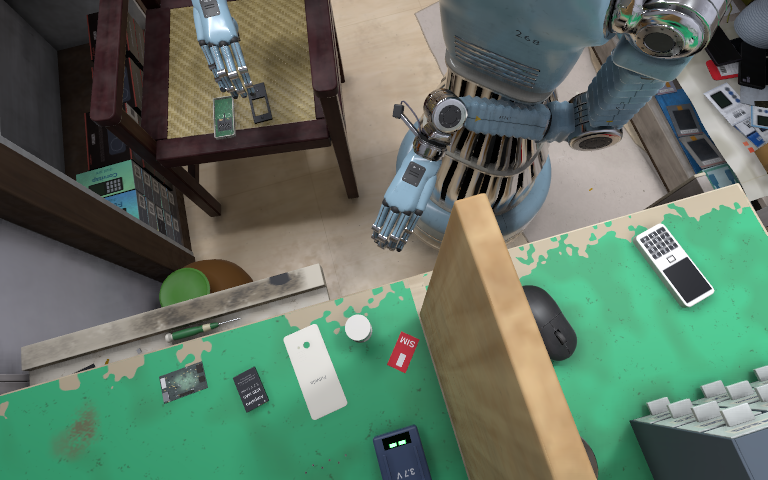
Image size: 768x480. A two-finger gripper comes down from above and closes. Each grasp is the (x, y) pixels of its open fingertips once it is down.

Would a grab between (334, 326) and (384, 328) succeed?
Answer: Yes

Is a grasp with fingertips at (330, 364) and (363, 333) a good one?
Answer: No

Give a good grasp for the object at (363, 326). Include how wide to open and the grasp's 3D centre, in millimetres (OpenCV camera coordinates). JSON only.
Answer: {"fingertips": [[345, 343], [374, 316]], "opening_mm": 54, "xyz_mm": [-33, 125, 610]}

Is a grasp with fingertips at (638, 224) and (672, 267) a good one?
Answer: No

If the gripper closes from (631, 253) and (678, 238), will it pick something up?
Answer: Yes

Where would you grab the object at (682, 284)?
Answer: [[649, 277], [690, 254]]

